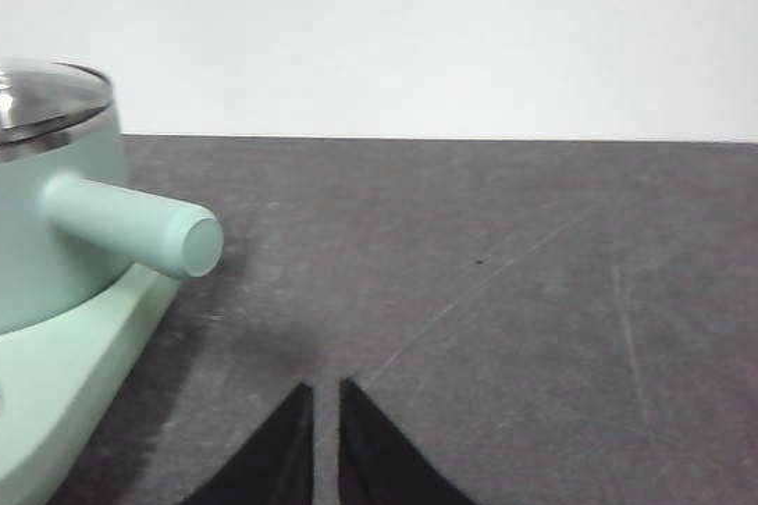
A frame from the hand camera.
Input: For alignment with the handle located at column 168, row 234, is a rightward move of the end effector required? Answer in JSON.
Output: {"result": false}
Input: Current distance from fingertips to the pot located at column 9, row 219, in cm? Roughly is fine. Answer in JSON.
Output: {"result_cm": 21}
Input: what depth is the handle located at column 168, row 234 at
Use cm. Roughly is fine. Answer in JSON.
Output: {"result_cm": 24}
